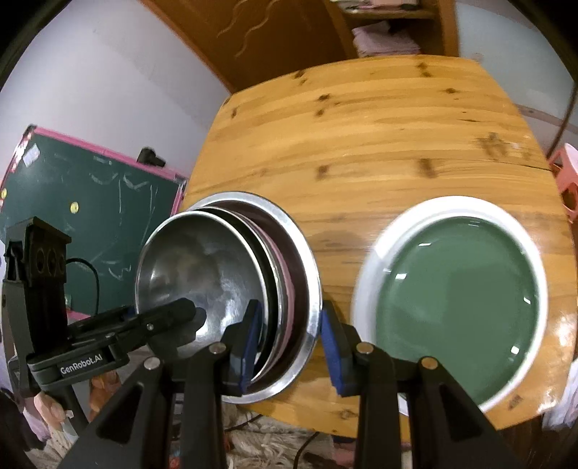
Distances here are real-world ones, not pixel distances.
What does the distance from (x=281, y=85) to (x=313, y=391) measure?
0.564 metres

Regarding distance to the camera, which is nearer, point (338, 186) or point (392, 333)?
point (392, 333)

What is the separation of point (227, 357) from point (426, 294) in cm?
19.1

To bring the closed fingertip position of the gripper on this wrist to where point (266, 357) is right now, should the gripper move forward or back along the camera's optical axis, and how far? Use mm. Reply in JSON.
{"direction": "back", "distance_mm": 21}

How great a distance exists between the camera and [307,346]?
0.387ft

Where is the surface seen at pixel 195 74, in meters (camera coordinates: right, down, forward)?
(-0.583, -1.077, 0.955)

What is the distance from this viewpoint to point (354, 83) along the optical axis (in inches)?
12.36

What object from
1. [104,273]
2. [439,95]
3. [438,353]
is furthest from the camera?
[104,273]

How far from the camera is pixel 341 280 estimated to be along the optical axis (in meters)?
0.229

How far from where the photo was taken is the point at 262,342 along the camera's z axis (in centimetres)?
10.7

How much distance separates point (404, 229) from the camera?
0.641 feet

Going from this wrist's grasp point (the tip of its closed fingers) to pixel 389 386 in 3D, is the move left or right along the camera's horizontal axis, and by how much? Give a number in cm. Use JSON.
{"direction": "right", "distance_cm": 3.1}

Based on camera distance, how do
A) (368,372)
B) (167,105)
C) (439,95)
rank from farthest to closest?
(167,105), (439,95), (368,372)

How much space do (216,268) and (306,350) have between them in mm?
81

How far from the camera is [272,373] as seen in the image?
11.6 centimetres

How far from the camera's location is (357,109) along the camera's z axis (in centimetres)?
29.1

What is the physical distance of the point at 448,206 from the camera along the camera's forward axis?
0.179m

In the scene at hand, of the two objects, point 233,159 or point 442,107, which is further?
point 233,159

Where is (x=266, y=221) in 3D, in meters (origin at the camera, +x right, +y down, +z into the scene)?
(-0.014, -0.016, 0.132)

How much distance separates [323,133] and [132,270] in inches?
23.82

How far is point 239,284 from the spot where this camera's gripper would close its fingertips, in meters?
0.038

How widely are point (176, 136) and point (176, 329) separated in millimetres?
1142

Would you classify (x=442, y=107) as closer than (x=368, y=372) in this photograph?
No

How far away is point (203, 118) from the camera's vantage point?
3.560 ft

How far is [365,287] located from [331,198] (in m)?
0.119

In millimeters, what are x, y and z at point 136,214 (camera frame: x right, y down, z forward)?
(-461, -102, 543)

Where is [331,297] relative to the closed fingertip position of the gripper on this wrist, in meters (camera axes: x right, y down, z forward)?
(0.043, 0.016, 0.099)
